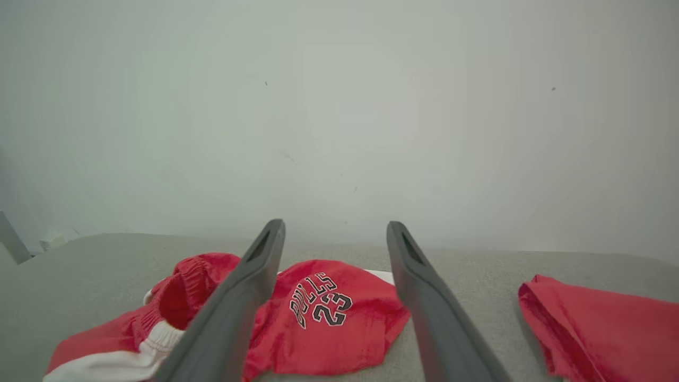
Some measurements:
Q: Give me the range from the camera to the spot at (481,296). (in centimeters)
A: 28.3
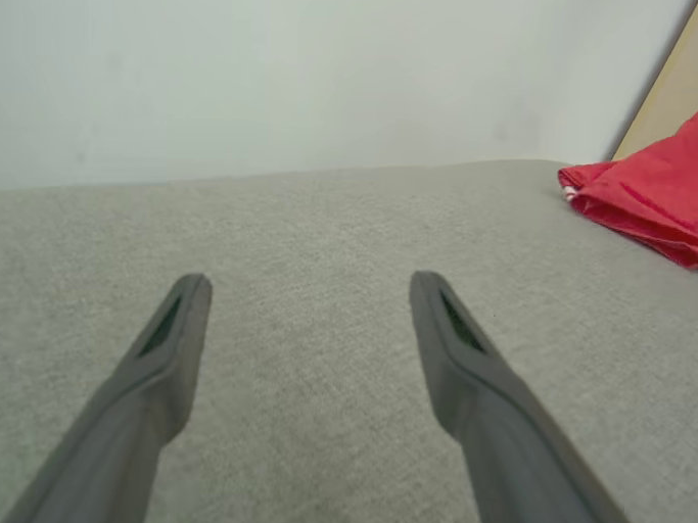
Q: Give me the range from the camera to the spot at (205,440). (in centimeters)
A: 13.4
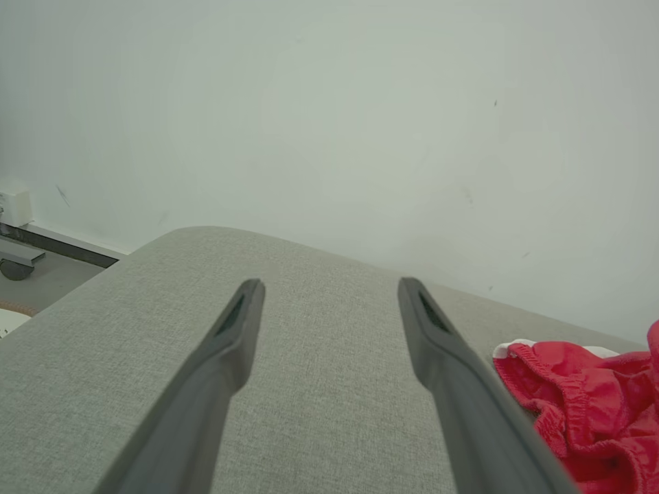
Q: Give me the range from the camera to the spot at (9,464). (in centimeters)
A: 16.8
